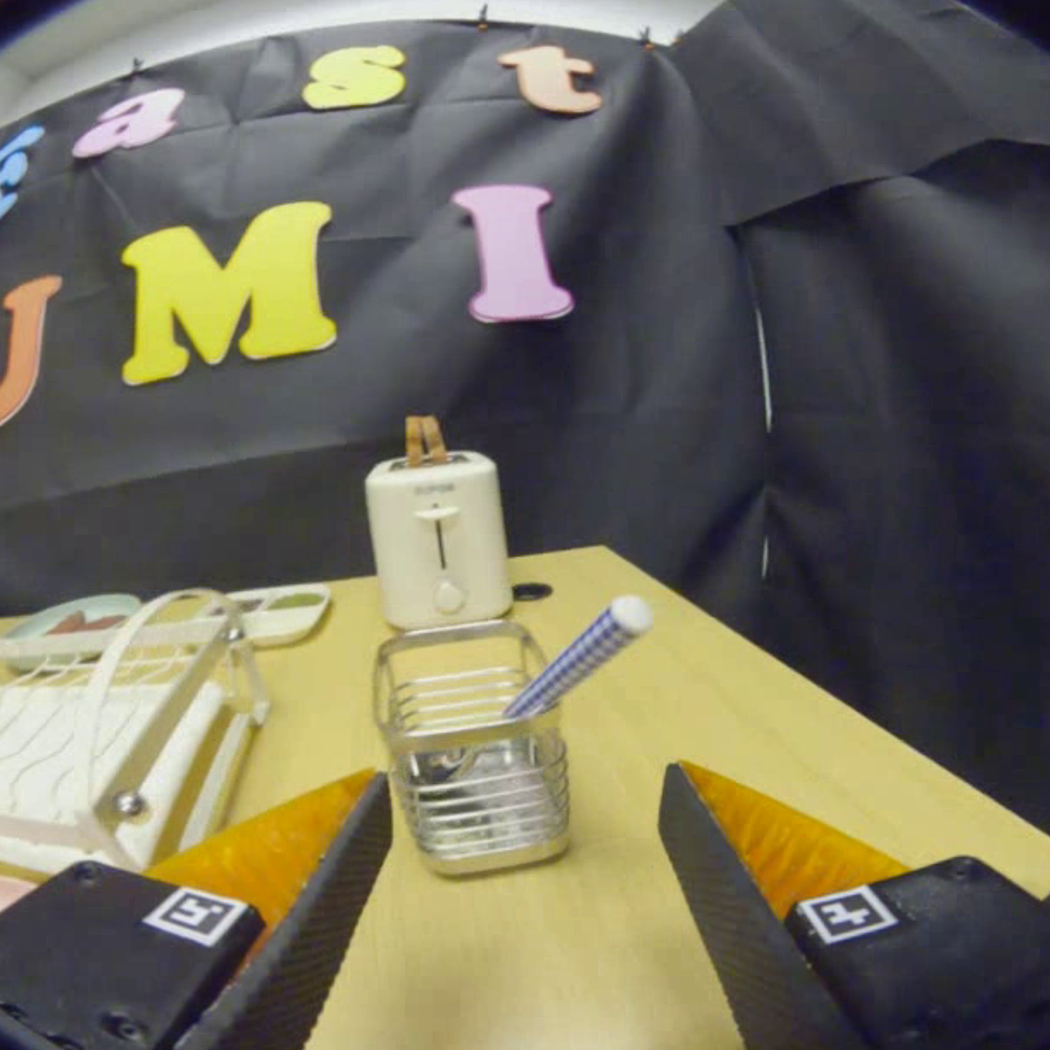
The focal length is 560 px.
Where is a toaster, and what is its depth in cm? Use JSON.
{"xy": [435, 499], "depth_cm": 46.4}
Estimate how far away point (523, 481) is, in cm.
81.5
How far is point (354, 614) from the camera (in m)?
0.580
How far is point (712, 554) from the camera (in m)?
0.913
